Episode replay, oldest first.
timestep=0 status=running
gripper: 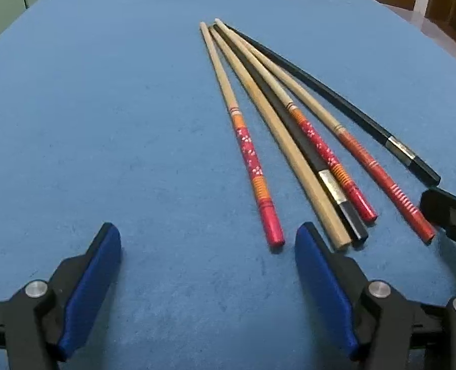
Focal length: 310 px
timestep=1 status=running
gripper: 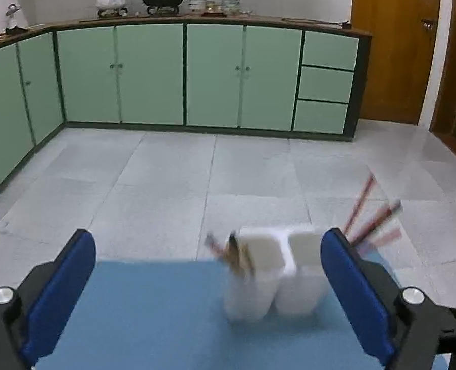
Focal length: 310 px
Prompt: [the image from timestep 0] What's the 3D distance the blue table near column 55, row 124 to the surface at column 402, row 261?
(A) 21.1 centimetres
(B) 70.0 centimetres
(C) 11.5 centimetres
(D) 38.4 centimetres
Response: A

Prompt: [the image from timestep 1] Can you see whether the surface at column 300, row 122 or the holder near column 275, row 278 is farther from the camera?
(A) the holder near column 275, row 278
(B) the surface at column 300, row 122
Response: B

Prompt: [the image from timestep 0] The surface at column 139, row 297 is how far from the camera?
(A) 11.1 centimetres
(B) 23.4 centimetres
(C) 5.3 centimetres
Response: A

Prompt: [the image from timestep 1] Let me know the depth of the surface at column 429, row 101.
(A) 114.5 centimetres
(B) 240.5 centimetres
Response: B

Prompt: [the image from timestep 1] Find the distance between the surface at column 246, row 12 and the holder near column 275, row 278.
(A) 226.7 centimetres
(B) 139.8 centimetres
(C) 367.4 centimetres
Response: A

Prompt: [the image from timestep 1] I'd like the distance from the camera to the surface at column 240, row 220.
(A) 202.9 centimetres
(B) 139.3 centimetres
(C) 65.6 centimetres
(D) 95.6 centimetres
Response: B

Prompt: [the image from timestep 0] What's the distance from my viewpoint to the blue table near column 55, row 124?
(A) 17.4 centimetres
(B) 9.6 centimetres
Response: A

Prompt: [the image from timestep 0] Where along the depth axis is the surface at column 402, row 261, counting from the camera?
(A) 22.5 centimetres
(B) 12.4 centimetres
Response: B

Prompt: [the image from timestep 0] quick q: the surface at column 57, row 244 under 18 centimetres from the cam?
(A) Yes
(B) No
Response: A

